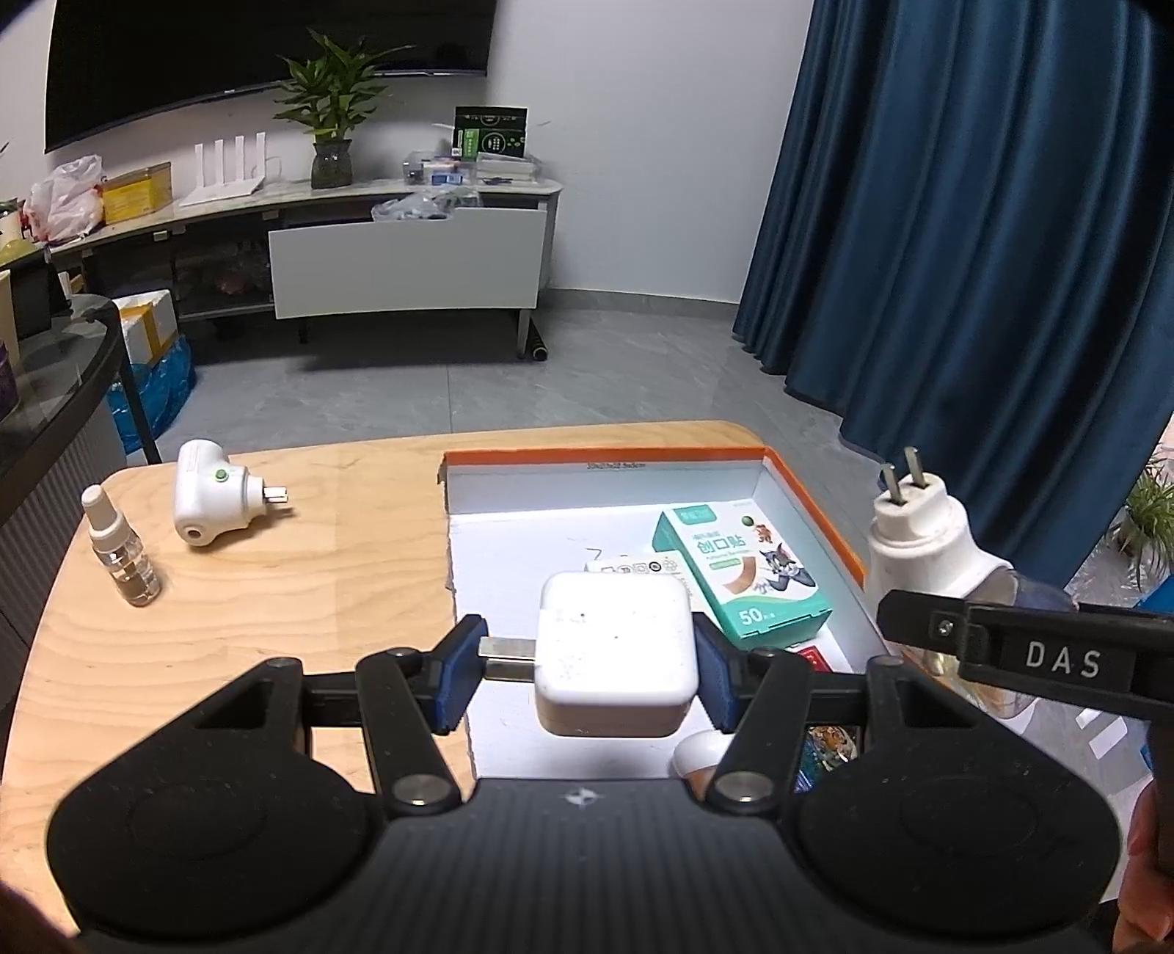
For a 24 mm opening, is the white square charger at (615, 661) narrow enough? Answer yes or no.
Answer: No.
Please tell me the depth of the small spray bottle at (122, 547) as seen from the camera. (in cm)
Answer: 23.0
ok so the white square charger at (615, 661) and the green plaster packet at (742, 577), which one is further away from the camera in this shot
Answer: green plaster packet
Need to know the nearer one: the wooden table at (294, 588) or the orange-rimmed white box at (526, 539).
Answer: wooden table
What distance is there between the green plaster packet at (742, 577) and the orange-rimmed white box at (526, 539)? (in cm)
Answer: 13.3
